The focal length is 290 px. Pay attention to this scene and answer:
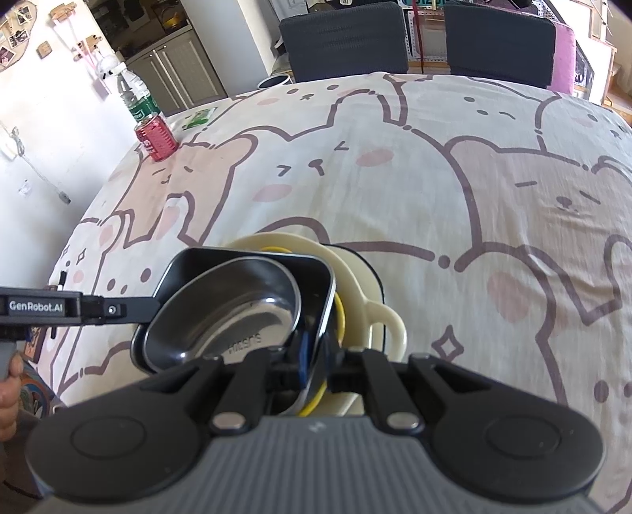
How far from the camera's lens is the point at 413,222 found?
295 millimetres

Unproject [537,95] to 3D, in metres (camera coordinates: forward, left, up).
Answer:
(0.365, -0.426, 0.331)

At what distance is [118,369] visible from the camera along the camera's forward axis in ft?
0.96

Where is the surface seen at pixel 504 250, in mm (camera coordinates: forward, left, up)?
(250, -189, 18)

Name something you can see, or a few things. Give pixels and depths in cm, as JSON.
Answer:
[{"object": "red can", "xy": [156, 136], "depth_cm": 48.5}, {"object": "tablecloth", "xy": [434, 178], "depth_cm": 31.9}, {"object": "cream bowl", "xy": [379, 320], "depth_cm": 18.8}, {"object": "bottle", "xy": [136, 97], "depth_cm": 47.2}, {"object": "steel bowl", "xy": [233, 312], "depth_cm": 19.0}]

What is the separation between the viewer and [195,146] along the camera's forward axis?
512 millimetres

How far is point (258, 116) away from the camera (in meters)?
0.51

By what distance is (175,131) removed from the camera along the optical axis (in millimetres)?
590

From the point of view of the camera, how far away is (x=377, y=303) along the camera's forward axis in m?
0.19

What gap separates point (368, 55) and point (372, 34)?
3.16 inches

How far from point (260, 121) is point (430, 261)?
409 millimetres

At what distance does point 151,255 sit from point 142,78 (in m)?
2.73

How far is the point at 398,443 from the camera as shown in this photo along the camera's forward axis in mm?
49

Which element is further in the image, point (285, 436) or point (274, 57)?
point (274, 57)

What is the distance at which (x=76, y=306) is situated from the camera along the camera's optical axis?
124mm

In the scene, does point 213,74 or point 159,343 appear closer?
point 159,343

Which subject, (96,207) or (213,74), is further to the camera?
(213,74)

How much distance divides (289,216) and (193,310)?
18.8 cm
